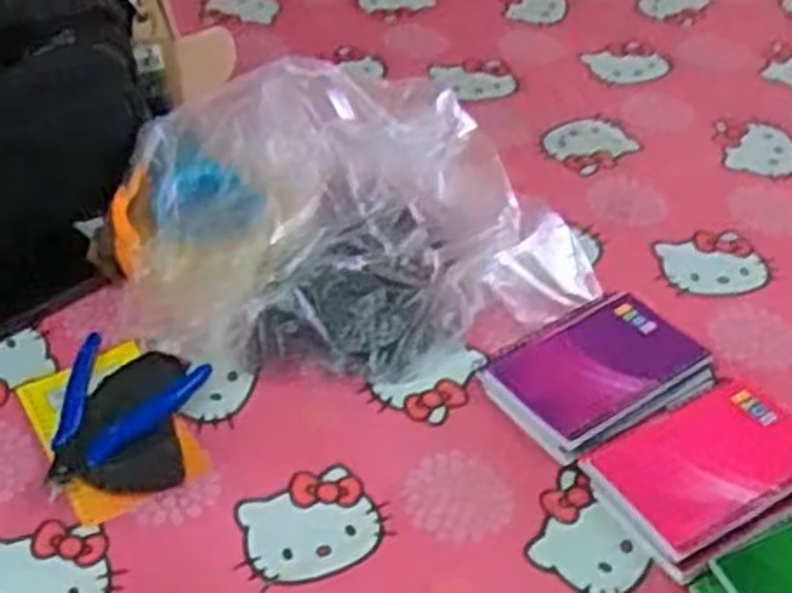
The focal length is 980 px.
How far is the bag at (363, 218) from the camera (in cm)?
71.1
